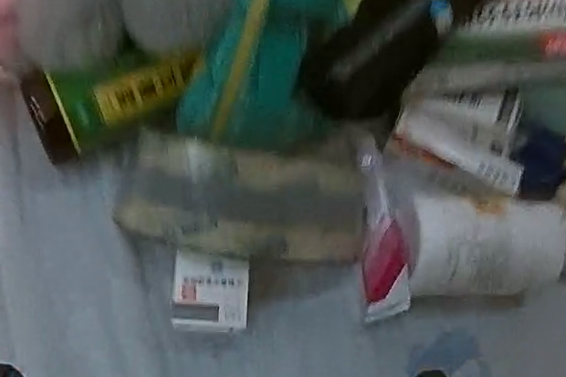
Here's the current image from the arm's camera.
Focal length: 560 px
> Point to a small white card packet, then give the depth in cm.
<210, 290>, 22.4 centimetres
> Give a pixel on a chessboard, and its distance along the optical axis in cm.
I can't see the chessboard here.
